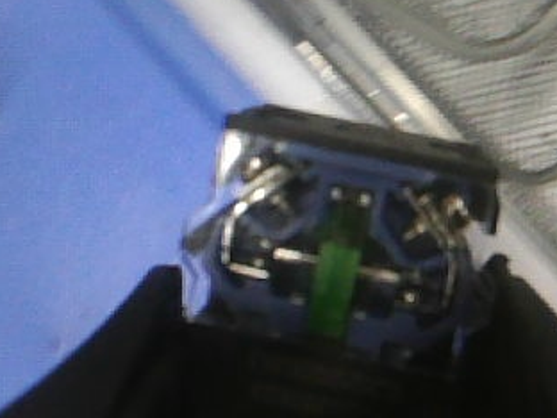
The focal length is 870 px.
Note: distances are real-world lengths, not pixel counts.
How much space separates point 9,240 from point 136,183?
0.06 m

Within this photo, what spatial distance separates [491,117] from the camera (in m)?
0.36

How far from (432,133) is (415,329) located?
0.14 metres

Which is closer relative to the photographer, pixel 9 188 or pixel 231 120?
pixel 231 120

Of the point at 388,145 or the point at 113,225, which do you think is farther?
the point at 113,225

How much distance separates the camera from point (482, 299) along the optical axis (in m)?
0.11

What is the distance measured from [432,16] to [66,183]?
22.5 cm

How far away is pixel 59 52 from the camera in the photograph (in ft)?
1.27

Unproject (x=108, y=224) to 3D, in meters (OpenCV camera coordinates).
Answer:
(-0.072, 0.006, 0.381)

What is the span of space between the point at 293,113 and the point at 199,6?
276mm

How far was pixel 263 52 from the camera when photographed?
37.3cm

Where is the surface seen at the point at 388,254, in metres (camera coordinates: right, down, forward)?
(0.013, 0.006, 0.107)

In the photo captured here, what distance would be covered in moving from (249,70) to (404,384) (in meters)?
0.28

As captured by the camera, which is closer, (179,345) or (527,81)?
(179,345)

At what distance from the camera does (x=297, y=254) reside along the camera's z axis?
108 mm

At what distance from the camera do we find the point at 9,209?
15.30 inches

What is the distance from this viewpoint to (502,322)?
0.349 ft

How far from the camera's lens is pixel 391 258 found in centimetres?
10.7

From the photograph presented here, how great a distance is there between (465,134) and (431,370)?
149 mm

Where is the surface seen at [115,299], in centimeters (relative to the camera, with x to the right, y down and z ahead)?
(-6.8, 3.7, 37.9)

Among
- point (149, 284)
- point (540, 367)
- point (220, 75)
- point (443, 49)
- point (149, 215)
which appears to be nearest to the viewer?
point (540, 367)

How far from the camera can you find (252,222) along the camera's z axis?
109 mm

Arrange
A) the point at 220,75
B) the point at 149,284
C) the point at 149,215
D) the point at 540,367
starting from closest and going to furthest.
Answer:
1. the point at 540,367
2. the point at 149,284
3. the point at 220,75
4. the point at 149,215
